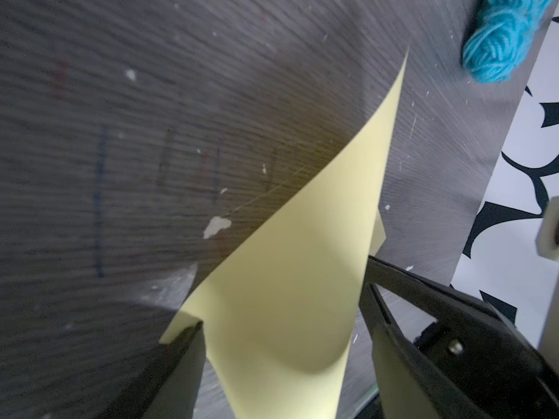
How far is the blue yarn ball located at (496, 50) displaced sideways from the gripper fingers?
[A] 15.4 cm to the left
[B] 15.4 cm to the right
B
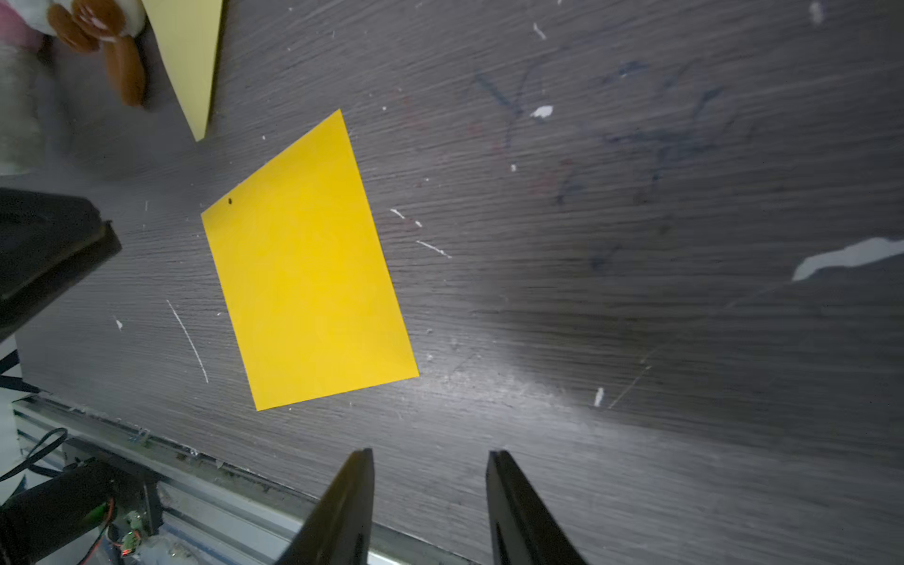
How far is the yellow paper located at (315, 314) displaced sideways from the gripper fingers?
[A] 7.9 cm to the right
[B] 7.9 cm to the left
B
